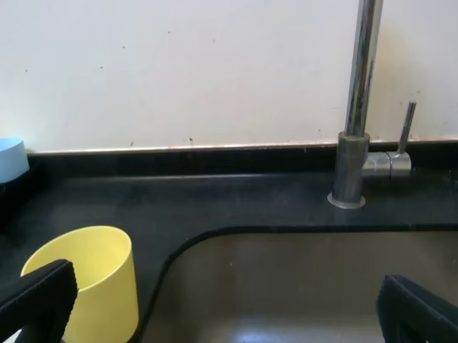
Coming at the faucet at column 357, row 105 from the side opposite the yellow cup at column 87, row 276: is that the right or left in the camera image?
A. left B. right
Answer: B
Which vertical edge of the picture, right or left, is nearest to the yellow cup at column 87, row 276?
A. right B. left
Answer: B
